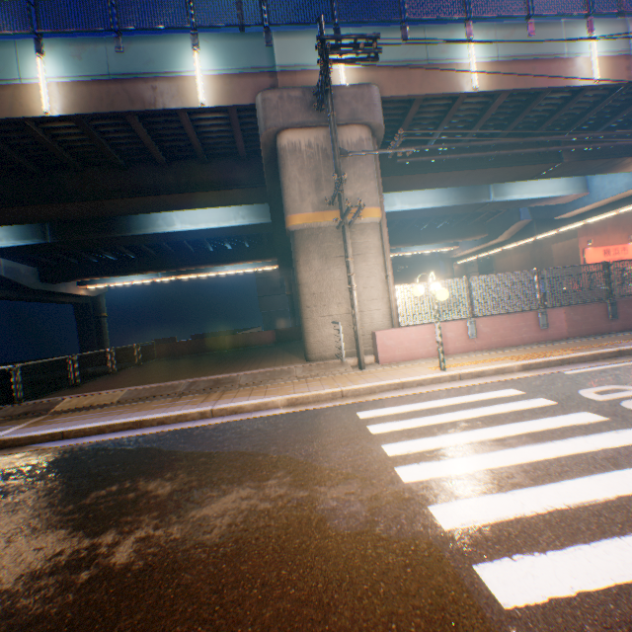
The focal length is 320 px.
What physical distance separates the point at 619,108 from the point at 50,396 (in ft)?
84.9

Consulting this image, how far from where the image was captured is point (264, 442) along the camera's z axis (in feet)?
16.6

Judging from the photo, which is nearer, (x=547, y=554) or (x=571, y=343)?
(x=547, y=554)

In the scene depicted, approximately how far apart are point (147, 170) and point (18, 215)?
6380 mm

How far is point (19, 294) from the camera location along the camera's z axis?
92.8ft

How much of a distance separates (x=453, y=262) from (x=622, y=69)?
3095cm

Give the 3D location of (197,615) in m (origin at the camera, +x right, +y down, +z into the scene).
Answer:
(-0.80, 2.04, 2.15)

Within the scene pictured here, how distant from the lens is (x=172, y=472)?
4387 millimetres

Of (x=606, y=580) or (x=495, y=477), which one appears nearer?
(x=606, y=580)

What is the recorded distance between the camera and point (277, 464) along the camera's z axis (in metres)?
4.23

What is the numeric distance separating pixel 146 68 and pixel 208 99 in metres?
2.24

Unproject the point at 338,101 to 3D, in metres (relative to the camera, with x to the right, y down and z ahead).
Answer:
(0.74, -7.19, 10.58)

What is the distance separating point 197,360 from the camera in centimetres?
1534

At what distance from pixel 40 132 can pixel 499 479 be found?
54.6 ft

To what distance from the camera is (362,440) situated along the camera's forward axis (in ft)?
15.3

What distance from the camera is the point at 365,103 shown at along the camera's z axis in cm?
1067

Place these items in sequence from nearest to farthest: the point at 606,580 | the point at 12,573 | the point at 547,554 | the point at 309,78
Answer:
the point at 606,580, the point at 547,554, the point at 12,573, the point at 309,78

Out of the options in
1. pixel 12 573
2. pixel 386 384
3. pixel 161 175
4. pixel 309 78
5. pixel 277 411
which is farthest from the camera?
pixel 161 175

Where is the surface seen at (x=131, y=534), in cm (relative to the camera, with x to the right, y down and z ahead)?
(-182, 216, 312)

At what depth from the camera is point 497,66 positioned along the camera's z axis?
1202 centimetres

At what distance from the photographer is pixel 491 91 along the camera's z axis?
39.3 ft

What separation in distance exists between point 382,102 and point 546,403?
40.1ft

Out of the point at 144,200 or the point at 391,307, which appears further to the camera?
the point at 144,200
